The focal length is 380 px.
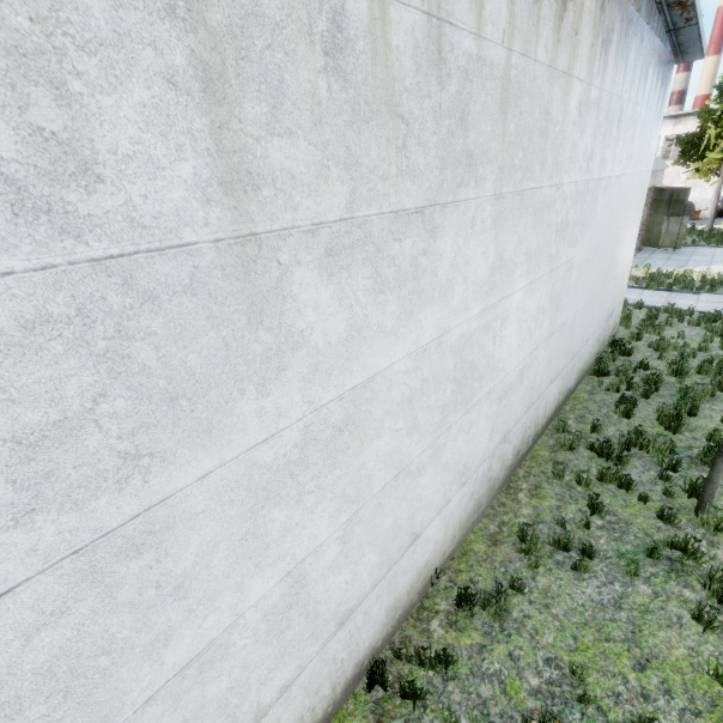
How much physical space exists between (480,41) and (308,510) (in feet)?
14.8

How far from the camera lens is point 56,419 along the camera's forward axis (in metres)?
1.74

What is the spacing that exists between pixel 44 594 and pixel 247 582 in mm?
1340

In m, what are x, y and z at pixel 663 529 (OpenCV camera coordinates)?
(4.96, 2.76, 6.42)

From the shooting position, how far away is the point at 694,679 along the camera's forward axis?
180 inches

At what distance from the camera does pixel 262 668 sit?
3278 millimetres

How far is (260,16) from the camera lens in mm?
1989

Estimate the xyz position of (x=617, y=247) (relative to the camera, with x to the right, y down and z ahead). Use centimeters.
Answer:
(684, -306, 1032)

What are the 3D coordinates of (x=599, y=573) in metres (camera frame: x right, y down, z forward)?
(3.53, 3.16, 5.80)

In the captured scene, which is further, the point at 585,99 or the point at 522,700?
the point at 585,99

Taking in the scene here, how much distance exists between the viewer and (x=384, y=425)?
3.82m

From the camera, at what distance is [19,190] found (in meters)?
1.47

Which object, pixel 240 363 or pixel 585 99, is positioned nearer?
pixel 240 363

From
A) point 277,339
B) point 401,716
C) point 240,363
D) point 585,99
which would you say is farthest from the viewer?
point 585,99

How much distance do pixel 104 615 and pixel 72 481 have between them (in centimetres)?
88

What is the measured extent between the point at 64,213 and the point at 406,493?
4048 millimetres

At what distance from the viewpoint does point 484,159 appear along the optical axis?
13.3ft

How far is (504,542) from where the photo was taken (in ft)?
20.9

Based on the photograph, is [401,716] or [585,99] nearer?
[401,716]

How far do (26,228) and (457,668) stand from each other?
19.7 feet

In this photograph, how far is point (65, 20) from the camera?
4.75 feet

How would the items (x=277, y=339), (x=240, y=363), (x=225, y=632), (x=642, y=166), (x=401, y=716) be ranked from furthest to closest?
(x=642, y=166) → (x=401, y=716) → (x=225, y=632) → (x=277, y=339) → (x=240, y=363)

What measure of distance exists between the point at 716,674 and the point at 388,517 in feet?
13.8
